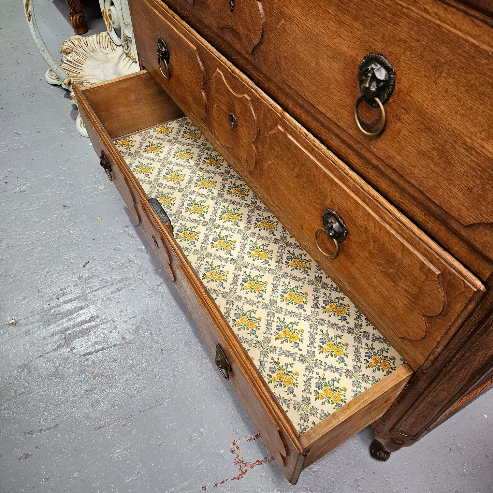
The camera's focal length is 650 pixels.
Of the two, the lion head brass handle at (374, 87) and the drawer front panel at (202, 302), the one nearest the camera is the lion head brass handle.
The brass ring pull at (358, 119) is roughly 4 centimeters across.
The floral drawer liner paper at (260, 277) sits 126 centimeters from the camera.
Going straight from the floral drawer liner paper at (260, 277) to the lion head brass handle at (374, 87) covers 51 centimeters.
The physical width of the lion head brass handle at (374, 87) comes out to 4 centimeters.
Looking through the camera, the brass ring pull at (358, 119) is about 89 centimeters away.
